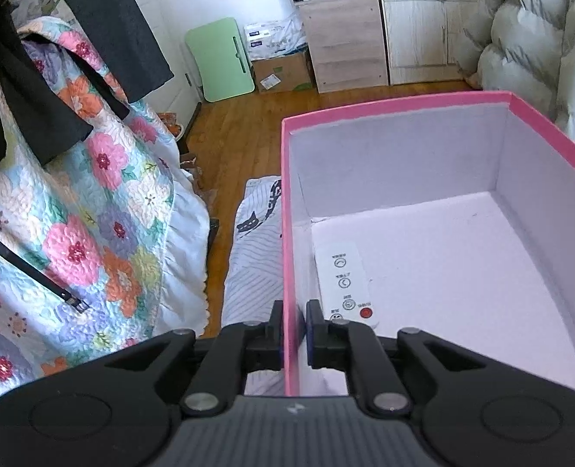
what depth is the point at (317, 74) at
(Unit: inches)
Estimated at 71.3 in.
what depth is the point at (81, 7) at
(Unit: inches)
Estimated at 20.4 in.
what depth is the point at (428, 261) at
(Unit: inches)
Estimated at 9.6 in.
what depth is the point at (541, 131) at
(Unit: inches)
Estimated at 6.9 in.
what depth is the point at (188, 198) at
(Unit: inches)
Estimated at 40.8 in.
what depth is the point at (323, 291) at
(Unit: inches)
Estimated at 9.6 in.
